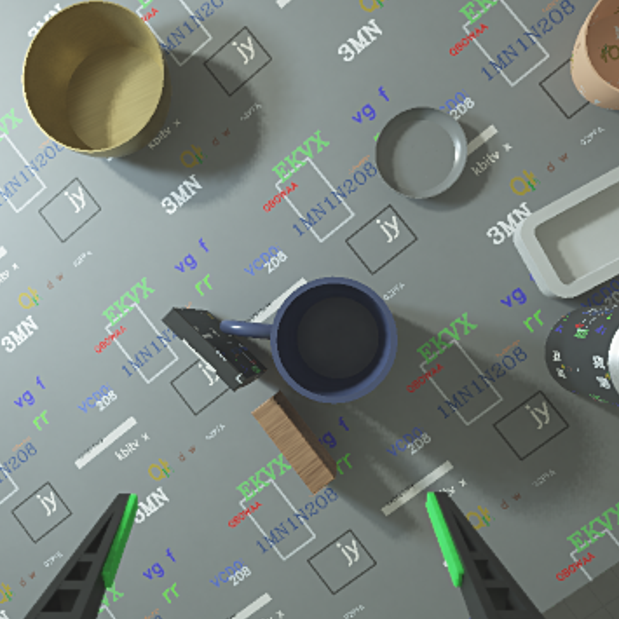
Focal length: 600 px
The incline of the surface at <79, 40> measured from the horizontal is 72°.
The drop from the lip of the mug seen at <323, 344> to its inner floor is 3.3 in.
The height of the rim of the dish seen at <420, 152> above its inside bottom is 0.4 in.
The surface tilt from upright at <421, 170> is 90°.
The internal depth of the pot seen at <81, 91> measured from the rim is 1.8 in.
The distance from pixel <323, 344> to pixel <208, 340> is 4.4 in.
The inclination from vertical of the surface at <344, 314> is 90°.
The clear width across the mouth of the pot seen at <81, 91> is 4.1 in.
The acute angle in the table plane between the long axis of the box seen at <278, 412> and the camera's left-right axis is 52°.
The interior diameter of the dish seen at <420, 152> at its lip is 2.6 in.
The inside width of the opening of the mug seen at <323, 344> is 2.8 in.
